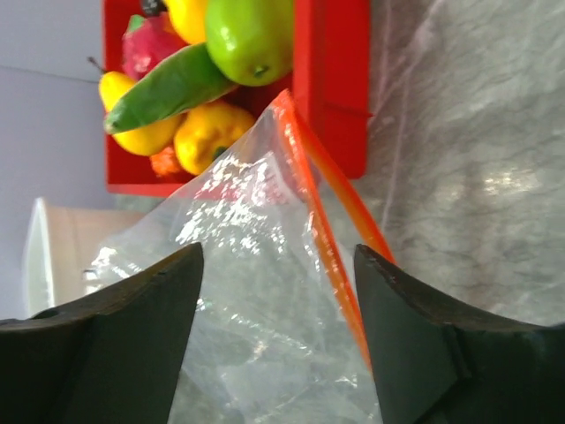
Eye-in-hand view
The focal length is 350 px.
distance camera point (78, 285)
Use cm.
41.2 centimeters
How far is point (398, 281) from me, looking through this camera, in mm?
100 millimeters
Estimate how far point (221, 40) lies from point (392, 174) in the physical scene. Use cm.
15.8 centimeters
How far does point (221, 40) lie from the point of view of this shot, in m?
0.253 meters
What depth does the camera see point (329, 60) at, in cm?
20.8 centimeters
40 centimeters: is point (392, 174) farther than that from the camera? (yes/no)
no
